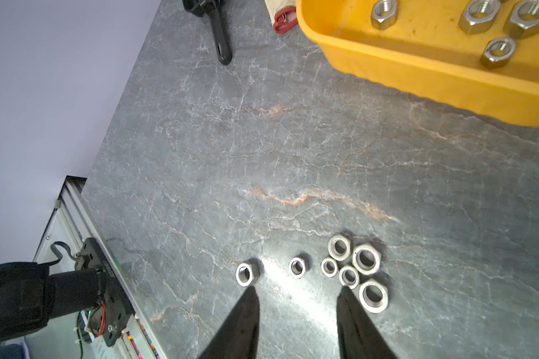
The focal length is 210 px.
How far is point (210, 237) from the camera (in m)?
0.279
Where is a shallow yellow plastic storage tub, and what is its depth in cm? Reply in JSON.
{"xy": [502, 95], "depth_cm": 12.6}
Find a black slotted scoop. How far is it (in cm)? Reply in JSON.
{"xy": [224, 50], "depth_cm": 30.2}
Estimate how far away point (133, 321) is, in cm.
32.9
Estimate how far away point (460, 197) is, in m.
0.169
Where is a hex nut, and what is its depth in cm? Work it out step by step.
Position in the image: (384, 13)
Edge pixels: (370, 15), (396, 15)
Span in the image = 396 − 370 = 26 px
Real span ≈ 2.4 cm
Depth = focal length × real span / span in the image = 210 × 2.4 / 26 = 19.4 cm
